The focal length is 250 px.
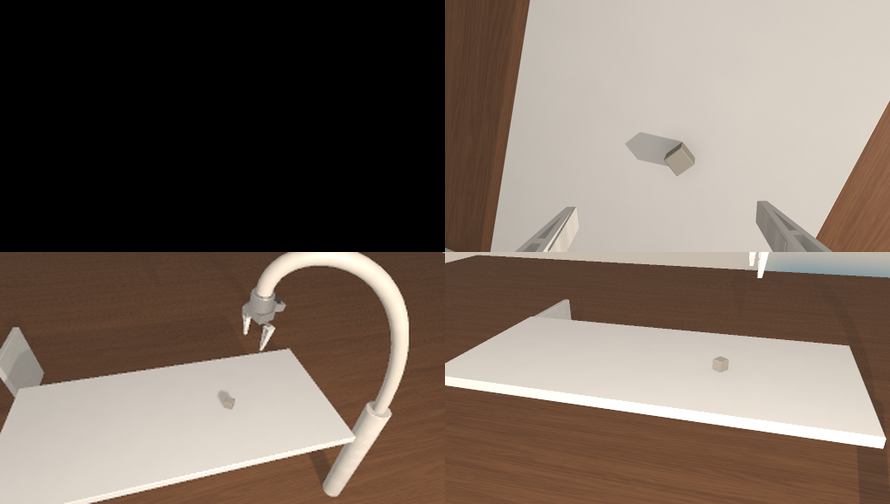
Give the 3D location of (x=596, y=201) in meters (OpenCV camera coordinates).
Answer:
(-0.124, 0.132, 0.445)

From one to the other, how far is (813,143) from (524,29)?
1108 mm

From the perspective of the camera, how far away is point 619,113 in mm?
405

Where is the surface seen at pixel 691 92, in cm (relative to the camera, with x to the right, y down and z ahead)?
(3.7, -5.0, 38.2)

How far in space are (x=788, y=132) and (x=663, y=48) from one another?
22.3 centimetres

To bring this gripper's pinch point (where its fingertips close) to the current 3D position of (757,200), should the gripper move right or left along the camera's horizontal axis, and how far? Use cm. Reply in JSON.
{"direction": "right", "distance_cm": 14.3}

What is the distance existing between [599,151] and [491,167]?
3.464 feet

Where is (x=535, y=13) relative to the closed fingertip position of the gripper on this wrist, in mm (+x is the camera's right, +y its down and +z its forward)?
(-204, -213, 276)

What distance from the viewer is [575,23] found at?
0.384 m

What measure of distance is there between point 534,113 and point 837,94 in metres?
0.469

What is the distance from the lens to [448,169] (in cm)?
122.3

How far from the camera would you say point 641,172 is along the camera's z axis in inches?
16.59

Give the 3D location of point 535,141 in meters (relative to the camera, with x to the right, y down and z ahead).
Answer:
(-0.229, 0.026, 0.437)

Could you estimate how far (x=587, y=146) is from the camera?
0.425 m

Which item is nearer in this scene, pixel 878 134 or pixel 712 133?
pixel 712 133

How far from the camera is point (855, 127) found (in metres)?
0.361

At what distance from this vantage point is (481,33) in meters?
1.053

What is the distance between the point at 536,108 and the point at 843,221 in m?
1.165

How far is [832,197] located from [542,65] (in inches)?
19.57

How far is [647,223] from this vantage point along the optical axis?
0.440 meters

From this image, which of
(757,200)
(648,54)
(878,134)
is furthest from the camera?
(878,134)

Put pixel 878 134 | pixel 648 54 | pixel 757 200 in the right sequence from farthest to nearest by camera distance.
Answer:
pixel 878 134
pixel 757 200
pixel 648 54

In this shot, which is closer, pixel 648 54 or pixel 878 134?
pixel 648 54

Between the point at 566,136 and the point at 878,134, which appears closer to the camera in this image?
the point at 566,136

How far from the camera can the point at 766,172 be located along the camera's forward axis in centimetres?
39.2

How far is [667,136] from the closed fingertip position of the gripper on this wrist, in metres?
0.289
